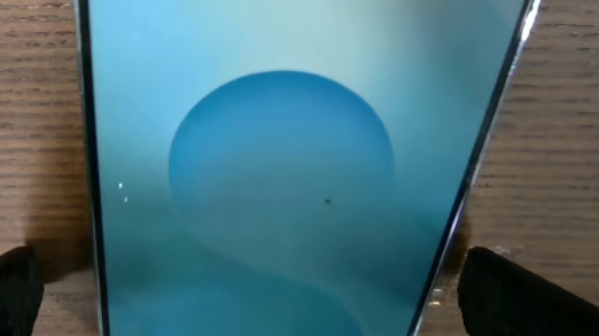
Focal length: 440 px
Prompt: To center the phone at 303,22 on the gripper's axis, what sideways and vertical motion is required? A rough figure will do. Reply in plain English.
Response: Jog 1 cm to the right and 6 cm up.

